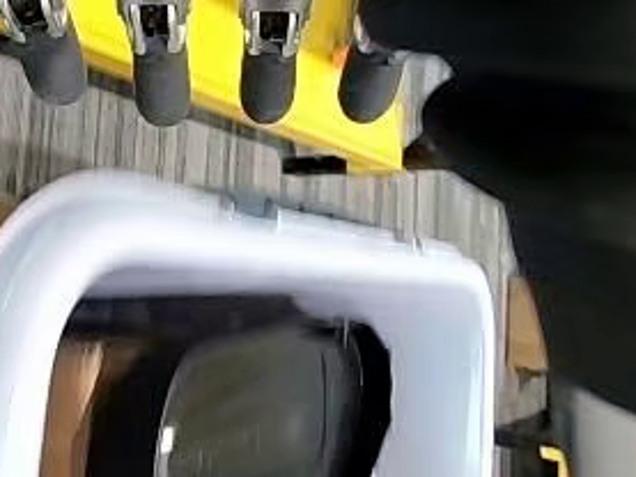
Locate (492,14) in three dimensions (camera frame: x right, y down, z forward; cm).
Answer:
(1.3, -1.7, 5.8)

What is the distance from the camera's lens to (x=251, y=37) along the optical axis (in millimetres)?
163

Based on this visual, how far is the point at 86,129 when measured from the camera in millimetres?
747

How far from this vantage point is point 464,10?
0.196 ft

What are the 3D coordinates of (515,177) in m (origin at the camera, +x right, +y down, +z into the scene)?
(0.016, -0.005, 0.064)

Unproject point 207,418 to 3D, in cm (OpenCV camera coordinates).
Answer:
(-5.6, 9.1, 35.5)

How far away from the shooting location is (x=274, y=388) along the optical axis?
40.0cm

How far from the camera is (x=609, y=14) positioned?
5.2 cm

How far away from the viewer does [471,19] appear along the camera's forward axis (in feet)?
0.196

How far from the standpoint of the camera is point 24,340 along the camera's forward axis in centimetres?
16.9

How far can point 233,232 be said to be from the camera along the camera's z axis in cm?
24.1

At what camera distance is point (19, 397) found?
0.169 meters
